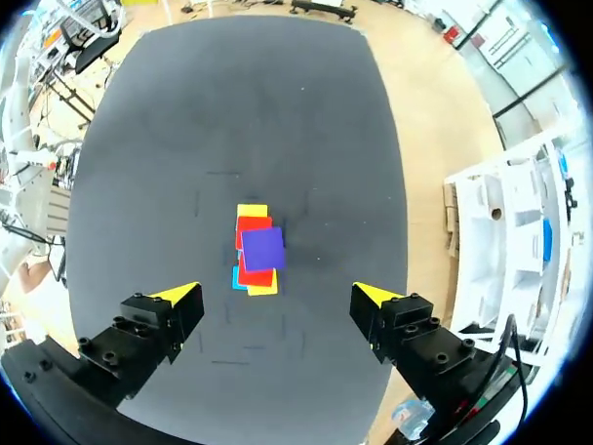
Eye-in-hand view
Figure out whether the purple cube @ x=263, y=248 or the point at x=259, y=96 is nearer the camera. purple cube @ x=263, y=248
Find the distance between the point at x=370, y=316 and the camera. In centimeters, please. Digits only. 8.4
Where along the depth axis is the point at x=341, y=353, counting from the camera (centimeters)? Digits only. 28.9
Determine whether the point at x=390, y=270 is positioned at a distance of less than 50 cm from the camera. Yes.
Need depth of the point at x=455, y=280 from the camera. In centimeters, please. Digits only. 115.0
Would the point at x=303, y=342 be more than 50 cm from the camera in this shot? No.
